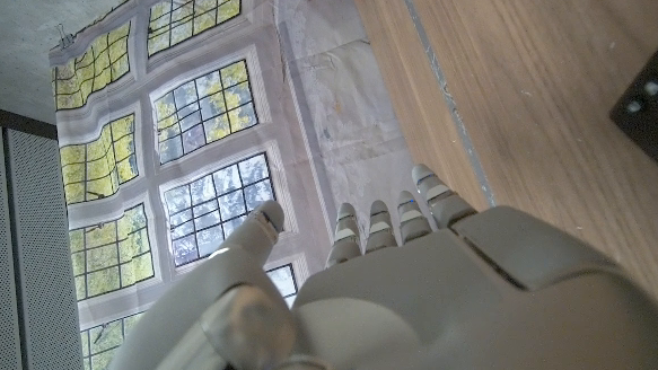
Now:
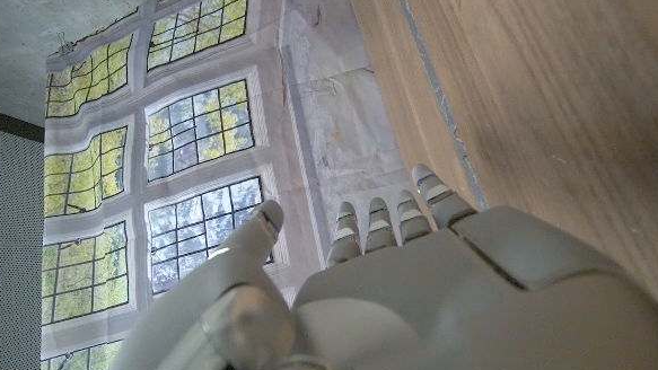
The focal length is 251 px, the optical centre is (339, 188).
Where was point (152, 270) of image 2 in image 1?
[173, 245]
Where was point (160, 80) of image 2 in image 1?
[162, 66]
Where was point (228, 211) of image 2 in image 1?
[238, 187]
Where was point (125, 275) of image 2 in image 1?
[149, 252]
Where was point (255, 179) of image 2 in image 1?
[261, 155]
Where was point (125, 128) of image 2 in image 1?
[133, 114]
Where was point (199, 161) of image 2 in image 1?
[207, 142]
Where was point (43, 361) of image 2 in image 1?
[82, 332]
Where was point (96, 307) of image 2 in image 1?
[124, 283]
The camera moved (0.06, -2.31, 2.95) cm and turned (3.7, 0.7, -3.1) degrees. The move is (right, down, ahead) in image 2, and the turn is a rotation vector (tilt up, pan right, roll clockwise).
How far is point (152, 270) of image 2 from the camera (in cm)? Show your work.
Same point in image 1: (173, 245)
Lens distortion: small, but non-square pixels can throw off triangulation
Depth by eye ≈ 53.2 cm
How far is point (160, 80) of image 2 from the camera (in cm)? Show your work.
Same point in image 1: (162, 66)
Lens distortion: small, but non-square pixels can throw off triangulation
Depth by eye ≈ 64.0 cm
